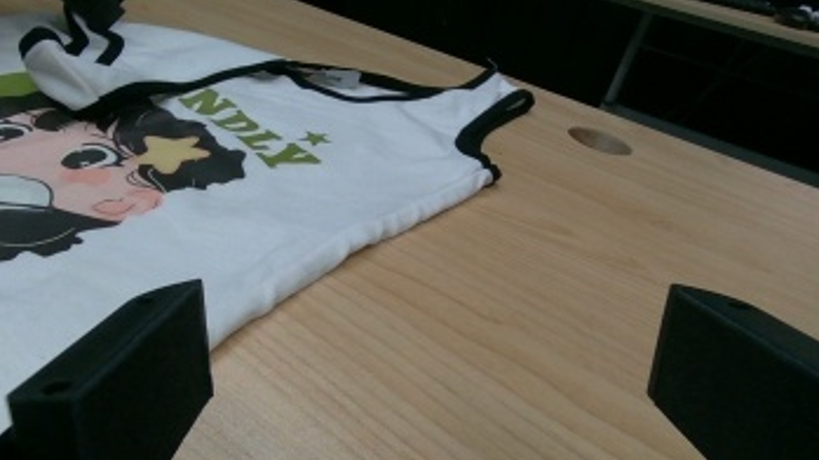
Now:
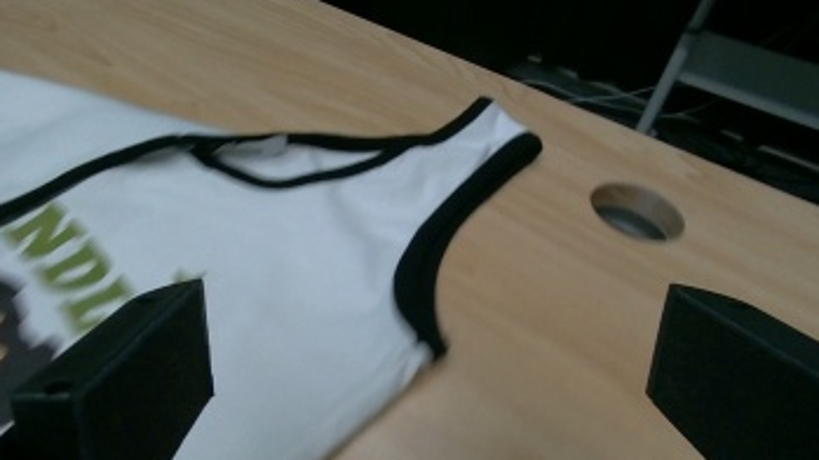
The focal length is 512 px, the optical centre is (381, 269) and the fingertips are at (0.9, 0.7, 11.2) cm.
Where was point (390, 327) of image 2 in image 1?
[463, 161]
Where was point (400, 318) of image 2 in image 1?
[469, 156]
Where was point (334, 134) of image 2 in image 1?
[391, 77]
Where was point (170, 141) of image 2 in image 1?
[280, 64]
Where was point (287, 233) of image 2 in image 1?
[374, 122]
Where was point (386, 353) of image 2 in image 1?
[464, 170]
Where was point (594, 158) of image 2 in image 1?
[567, 115]
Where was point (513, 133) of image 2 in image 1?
[513, 89]
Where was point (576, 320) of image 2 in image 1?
[574, 180]
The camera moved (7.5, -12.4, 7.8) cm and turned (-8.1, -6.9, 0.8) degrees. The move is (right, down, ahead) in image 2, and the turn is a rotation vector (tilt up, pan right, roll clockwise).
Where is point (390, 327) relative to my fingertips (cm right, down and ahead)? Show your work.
In image 1: (463, 161)
Lens distortion: small
Without the rotation = (463, 161) rotated by (8.1, 6.9, -0.8) degrees = (531, 77)
Disparity in y = 77 - 327 = -250 px
Pixels from centre = 77 - 269 = -192 px
Depth = (focal length * move down - pixels from centre * move ahead) / disparity = (512 * (-12.4) - (-192) * 7.8) / (-250) = (-6348.8 - (-1497.6)) / (-250) = -4851.2 / (-250) = 19.4 cm
Right of the camera = (x - centre x) * depth / focal length = (390 - 381) * 19.4 / 512 = 0.3 cm
Down from the camera = (y - centre y) * depth / focal length = (327 - 269) * 19.4 / 512 = 2.2 cm
Offset = (right, down, depth) - fingertips = (0.3, 2.2, 19.4) - (0.9, 0.7, 11.2) = (-0.6, 1.5, 8.2) cm
Between the fingers? no
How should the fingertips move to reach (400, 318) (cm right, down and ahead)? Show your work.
In image 1: (469, 156)
Lens distortion: small
Without the rotation = (469, 156) rotated by (8.1, 6.9, -0.8) degrees = (537, 71)
Disparity in y = 71 - 318 = -247 px
Pixels from centre = 71 - 269 = -198 px
Depth = (focal length * move down - pixels from centre * move ahead) / disparity = (512 * (-12.4) - (-198) * 7.8) / (-247) = (-6348.8 - (-1544.4)) / (-247) = -4804.4 / (-247) = 19.5 cm
Right of the camera = (x - centre x) * depth / focal length = (400 - 381) * 19.5 / 512 = 0.7 cm
Down from the camera = (y - centre y) * depth / focal length = (318 - 269) * 19.5 / 512 = 1.9 cm
Offset = (right, down, depth) - fingertips = (0.7, 1.9, 19.5) - (0.9, 0.7, 11.2) = (-0.2, 1.2, 8.3) cm
Between the fingers? no
